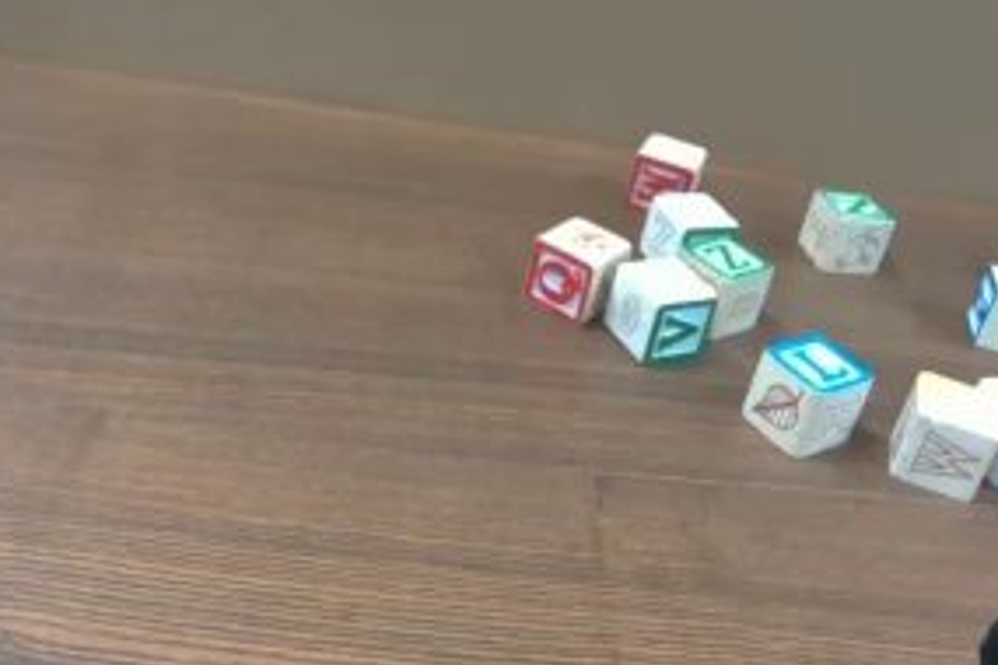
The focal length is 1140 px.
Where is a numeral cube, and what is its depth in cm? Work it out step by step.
Pixel: (817, 379)
Opposite edges: (781, 445), (833, 341)
Size in pixels = sqrt((833 - 781)^2 + (445 - 341)^2) = 116 px
Physical size ≈ 4.3 cm
Distance = focal length * physical size / size in pixels = 1140 * 4.3 / 116 = 42.3 cm
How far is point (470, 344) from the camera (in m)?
0.438
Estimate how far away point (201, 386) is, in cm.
38.9
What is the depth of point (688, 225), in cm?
49.2
